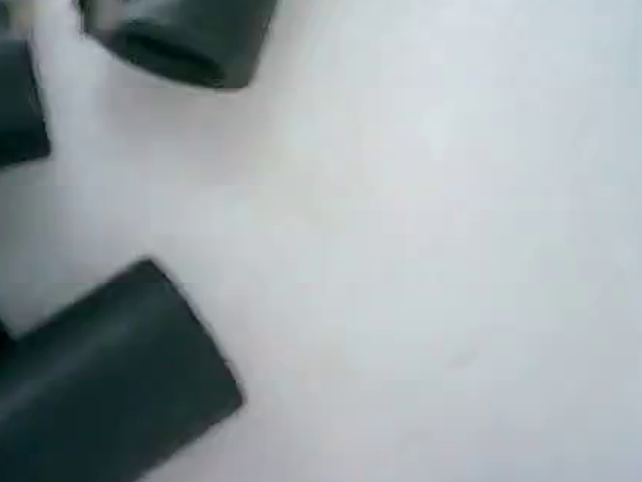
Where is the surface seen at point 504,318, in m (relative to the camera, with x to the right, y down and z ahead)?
(0.050, 0.021, 0.191)

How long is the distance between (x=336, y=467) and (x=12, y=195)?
112 mm

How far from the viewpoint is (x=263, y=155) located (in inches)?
7.08

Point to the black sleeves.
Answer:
(46, 453)

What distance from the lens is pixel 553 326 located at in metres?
0.19

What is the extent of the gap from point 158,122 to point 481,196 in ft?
0.29

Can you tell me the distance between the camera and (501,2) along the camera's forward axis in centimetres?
18.4

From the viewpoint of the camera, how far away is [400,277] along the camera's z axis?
186mm

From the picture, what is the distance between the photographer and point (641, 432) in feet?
0.65

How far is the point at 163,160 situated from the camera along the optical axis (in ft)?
0.58

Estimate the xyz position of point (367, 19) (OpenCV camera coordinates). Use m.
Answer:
(0.012, -0.058, 0.180)

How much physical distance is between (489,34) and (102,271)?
0.12 meters

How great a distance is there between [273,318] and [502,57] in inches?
3.65

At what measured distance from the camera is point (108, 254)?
0.581ft

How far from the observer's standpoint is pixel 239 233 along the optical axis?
0.18m
